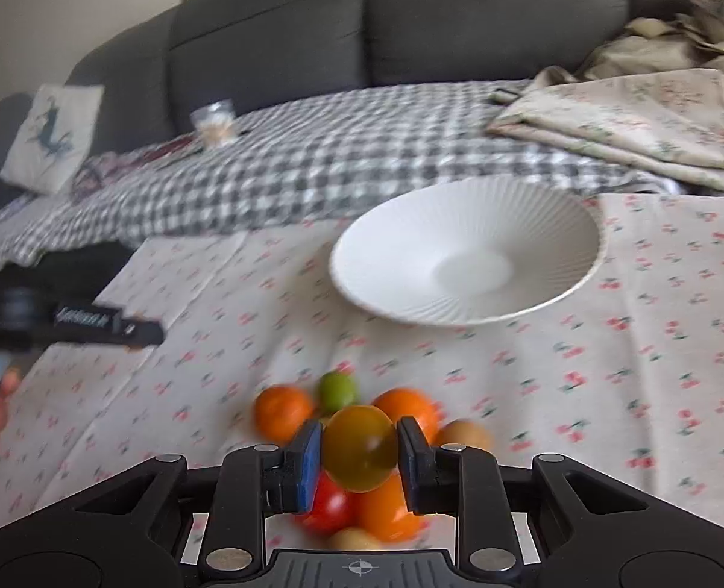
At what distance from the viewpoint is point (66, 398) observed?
36.2cm

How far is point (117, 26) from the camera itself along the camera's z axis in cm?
123.9

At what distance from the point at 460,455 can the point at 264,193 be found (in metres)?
0.50

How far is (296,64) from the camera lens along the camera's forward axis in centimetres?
95.4

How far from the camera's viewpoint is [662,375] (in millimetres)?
232

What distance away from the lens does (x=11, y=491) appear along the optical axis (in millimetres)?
272

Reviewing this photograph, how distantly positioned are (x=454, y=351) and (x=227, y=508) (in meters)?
0.25

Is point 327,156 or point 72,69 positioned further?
point 72,69

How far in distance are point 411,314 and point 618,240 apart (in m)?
0.21

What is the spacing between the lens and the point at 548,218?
1.183ft

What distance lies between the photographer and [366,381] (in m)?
0.30

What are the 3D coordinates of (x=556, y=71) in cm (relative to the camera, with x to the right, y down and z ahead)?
(32.9, -38.3, 65.0)

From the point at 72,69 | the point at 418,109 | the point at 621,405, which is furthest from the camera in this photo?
the point at 72,69

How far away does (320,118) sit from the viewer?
2.420 feet

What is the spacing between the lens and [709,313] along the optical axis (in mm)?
253

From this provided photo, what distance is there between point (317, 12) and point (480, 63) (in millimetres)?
409

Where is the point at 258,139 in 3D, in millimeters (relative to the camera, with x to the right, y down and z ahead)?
(-164, -248, 679)

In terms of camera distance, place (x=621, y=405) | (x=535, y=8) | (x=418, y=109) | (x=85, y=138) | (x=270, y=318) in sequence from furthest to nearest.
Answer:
(x=85, y=138) > (x=535, y=8) > (x=418, y=109) > (x=270, y=318) > (x=621, y=405)

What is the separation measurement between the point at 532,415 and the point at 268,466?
0.625 ft

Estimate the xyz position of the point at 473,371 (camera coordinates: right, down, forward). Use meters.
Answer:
(0.072, 0.050, 0.282)

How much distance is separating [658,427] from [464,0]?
88.2 centimetres

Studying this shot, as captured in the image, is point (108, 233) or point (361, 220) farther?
point (108, 233)

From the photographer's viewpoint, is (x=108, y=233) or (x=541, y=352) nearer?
(x=541, y=352)
